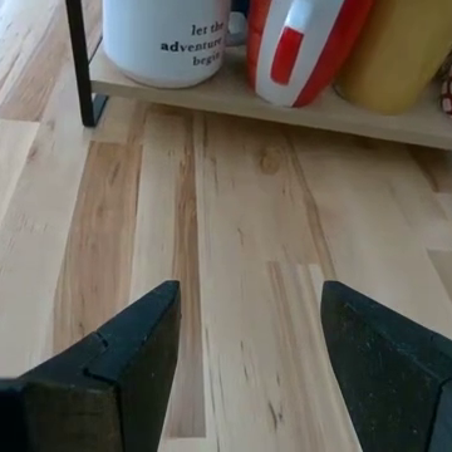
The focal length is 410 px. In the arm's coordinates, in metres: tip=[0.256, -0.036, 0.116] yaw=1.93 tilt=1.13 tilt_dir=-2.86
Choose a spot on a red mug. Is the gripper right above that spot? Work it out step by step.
Red mug: pixel (301, 30)
Where the gripper would land: (201, 448)
Gap right in the picture ~ 0.045 m
Gap up in the picture ~ 0.222 m
Picture right, in the arm's axes = (cos(yaw), sin(yaw)) = (cos(1.93), sin(1.93)) = (-0.352, 0.936)
Picture up, in the arm's axes = (-sin(yaw), cos(yaw)) = (-0.936, -0.352)
Move = gap right * picture right + gap up * picture up = 0.045 * (-0.352, 0.936) + 0.222 * (-0.936, -0.352) = (-0.224, -0.036) m
Goal = tip + move = (0.256, -0.036) + (-0.224, -0.036) = (0.032, -0.072) m
Length of the move = sqrt((-0.224)**2 + (-0.036)**2) = 0.227 m
Lined up (within 0.02 m)? 0.227 >= 0.02, so no
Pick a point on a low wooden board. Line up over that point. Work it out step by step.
Low wooden board: pixel (422, 127)
Where the gripper would land: (201, 448)
Gap right in the picture ~ 0.183 m
Gap up in the picture ~ 0.255 m
Picture right, in the arm's axes = (cos(yaw), sin(yaw)) = (cos(1.93), sin(1.93)) = (-0.352, 0.936)
Picture up, in the arm's axes = (-sin(yaw), cos(yaw)) = (-0.936, -0.352)
Move = gap right * picture right + gap up * picture up = 0.183 * (-0.352, 0.936) + 0.255 * (-0.936, -0.352) = (-0.303, 0.082) m
Goal = tip + move = (0.256, -0.036) + (-0.303, 0.082) = (-0.047, 0.046) m
Length of the move = sqrt((-0.303)**2 + 0.082**2) = 0.314 m
Lined up before the move (within 0.02 m)? 0.314 >= 0.02, so no
